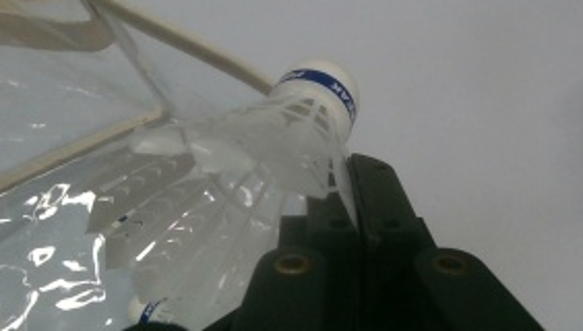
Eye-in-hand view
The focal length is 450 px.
> what depth is the spot at pixel (x=412, y=87) at
Around 16.8 inches
> Please determine whether the spot at pixel (x=17, y=102) is closer to the camera than the spot at pixel (x=447, y=44).
Yes
> Depth reading at the spot at pixel (x=375, y=311)?
Around 3.1 inches
> How far is the spot at pixel (x=96, y=123) from where the picture was taken?
Around 14.0 inches
> Give the depth of the spot at pixel (x=108, y=294) relative to the camera.
Around 12.9 inches
> Would you say the spot at pixel (x=555, y=118) sits under 33 inches away from the camera?
Yes
> Measure the straight-line distance from the spot at pixel (x=96, y=123) to the spot at pixel (x=412, y=87).
Around 11.1 inches
> how far the spot at pixel (x=447, y=44) from the spot at pixel (x=375, y=311)
Around 16.6 inches
